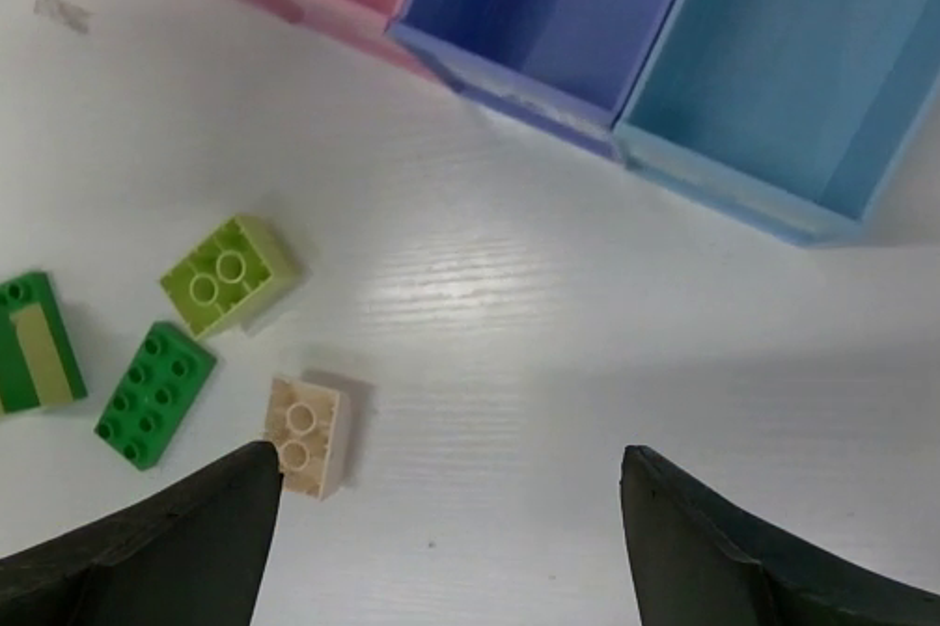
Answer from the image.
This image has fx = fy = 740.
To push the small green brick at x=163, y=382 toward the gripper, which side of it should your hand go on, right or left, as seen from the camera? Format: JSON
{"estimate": "left"}
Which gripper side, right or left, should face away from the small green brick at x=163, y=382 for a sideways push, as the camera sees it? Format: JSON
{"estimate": "right"}
